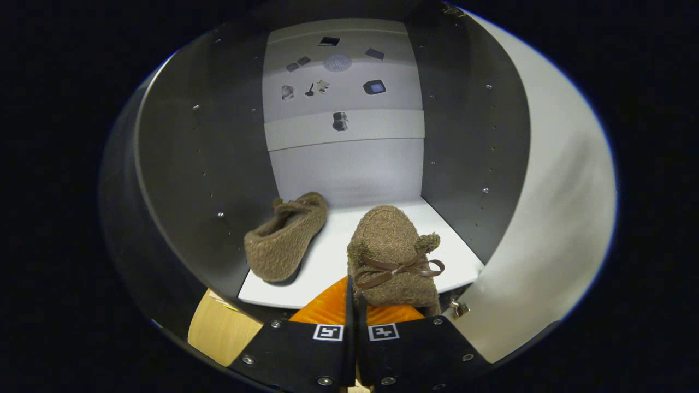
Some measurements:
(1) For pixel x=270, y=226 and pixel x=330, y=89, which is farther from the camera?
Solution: pixel x=330, y=89
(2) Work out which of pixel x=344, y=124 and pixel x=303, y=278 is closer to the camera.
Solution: pixel x=303, y=278
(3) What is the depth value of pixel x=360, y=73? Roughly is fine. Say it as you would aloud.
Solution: twenty-eight centimetres
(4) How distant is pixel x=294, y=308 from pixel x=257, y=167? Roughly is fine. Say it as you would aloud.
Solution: twenty-eight centimetres
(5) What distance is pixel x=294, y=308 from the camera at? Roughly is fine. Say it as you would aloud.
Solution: seventeen centimetres
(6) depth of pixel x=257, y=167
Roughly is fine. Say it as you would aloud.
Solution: twenty-nine centimetres
